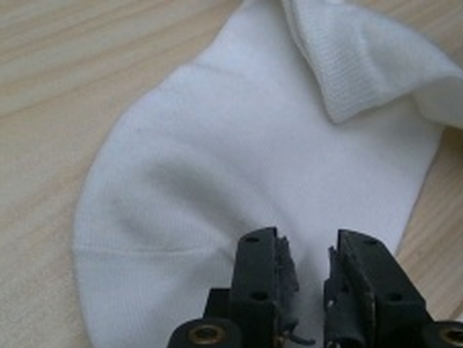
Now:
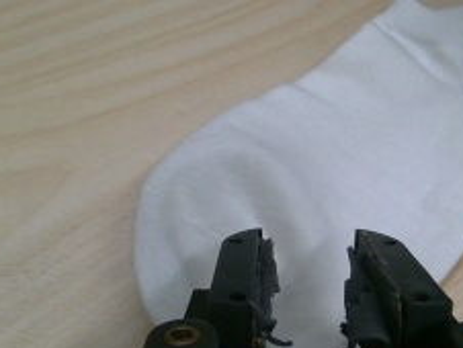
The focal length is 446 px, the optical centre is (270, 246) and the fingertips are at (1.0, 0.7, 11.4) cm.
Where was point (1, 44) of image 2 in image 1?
out of view
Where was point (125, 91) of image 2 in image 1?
[44, 84]
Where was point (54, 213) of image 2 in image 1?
out of view
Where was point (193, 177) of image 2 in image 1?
[122, 175]
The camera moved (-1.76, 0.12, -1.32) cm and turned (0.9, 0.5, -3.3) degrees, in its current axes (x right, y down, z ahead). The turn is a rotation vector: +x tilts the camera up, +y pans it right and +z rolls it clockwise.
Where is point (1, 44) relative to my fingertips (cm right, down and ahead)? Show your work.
Match in image 1: out of view, so can't triangulate
Depth by eye ≈ 13.8 cm
Right of the camera = (x − centre x) × depth ÷ focal length = (1 − 270) × 13.8 ÷ 446 = -8.3 cm
Down from the camera = (y − centre y) × depth ÷ focal length = (44 − 246) × 13.8 ÷ 446 = -6.3 cm
Offset = (right, down, depth) − fingertips = (-8.3, -6.3, 13.8) − (1.0, 0.7, 11.4) = (-9.3, -7.0, 2.4) cm
Between the fingers? no
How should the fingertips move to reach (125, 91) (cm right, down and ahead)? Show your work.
Match in image 1: (44, 84)
Lens distortion: small
Corrected for the turn = (44, 84) rotated by (-0.9, -0.5, 3.3) degrees = (50, 78)
Parallax in x = 50 − 125 = -75 px
Pixels from centre = 50 − 270 = -220 px
Depth = (focal length × move right − pixels from centre × move ahead) ÷ parallax = (446 × (-1.76) − (-220) × (-1.32)) ÷ (-75) = (-784.96 − 290.4) ÷ (-75) = -1075.36 ÷ (-75) = 14.3 cm
Right of the camera = (x − centre x) × depth ÷ focal length = (125 − 270) × 14.3 ÷ 446 = -4.6 cm
Down from the camera = (y − centre y) × depth ÷ focal length = (91 − 246) × 14.3 ÷ 446 = -5.0 cm
Offset = (right, down, depth) − fingertips = (-4.6, -5.0, 14.3) − (1.0, 0.7, 11.4) = (-5.6, -5.7, 2.9) cm
Between the fingers? no
